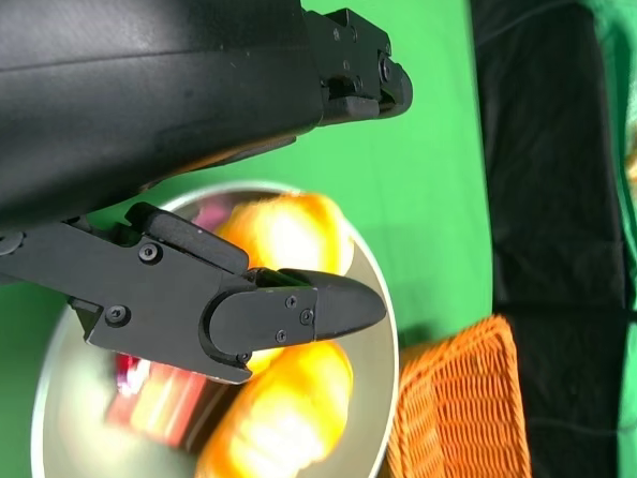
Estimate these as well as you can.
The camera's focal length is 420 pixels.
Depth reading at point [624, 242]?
About 72.2 cm.
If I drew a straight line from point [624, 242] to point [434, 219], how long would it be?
About 48.3 cm.
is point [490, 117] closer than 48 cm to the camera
Nope.
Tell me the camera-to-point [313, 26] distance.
About 12.5 cm.
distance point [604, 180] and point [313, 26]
About 77.0 cm.
